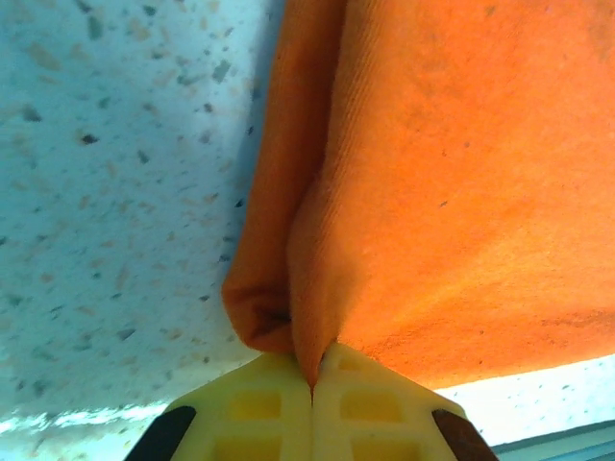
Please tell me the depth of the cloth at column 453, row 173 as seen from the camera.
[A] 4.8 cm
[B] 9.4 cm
B
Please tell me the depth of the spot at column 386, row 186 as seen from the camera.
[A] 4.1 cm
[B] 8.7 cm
B
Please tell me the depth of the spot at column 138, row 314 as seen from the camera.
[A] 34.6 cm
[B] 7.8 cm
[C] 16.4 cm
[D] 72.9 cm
B
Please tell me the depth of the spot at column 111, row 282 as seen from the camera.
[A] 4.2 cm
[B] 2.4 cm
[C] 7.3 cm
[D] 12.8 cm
C
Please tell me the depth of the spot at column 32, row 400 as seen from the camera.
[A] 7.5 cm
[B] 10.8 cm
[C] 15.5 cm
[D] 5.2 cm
A
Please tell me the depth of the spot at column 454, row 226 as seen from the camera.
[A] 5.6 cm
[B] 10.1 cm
B
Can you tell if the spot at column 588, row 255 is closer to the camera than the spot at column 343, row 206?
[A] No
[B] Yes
A
